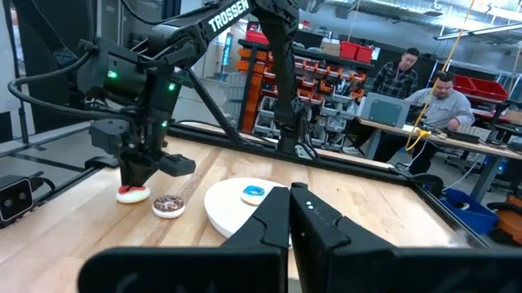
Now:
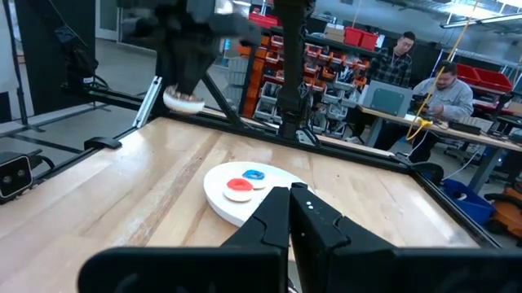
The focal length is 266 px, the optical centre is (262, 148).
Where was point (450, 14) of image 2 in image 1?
[443, 26]
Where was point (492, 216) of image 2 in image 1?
[496, 226]
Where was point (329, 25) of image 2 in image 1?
[324, 40]
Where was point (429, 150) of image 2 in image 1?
[429, 160]
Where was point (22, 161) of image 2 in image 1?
[23, 184]
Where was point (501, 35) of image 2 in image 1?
[493, 45]
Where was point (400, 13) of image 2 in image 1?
[394, 26]
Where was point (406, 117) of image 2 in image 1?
[404, 128]
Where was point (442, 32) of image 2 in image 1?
[436, 43]
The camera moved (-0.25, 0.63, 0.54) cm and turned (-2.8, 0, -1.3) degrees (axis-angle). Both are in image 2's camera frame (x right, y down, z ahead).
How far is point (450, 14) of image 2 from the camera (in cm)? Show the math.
Same point in image 1: (443, 26)
Lens distortion: small
Corrected for the turn = (443, 26) rotated by (2.8, 0, 1.3) degrees = (450, 14)
Parallax in x = 450 - 450 = 0 px, too small to triangulate
Estimated depth ~ 354.9 cm
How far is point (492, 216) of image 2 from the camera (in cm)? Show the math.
Same point in image 1: (496, 226)
Lens distortion: small
Corrected for the turn = (496, 226) rotated by (2.8, 0, 1.3) degrees = (491, 217)
Parallax in x = 491 - 492 = -1 px, too small to triangulate
Estimated depth ~ 207.8 cm
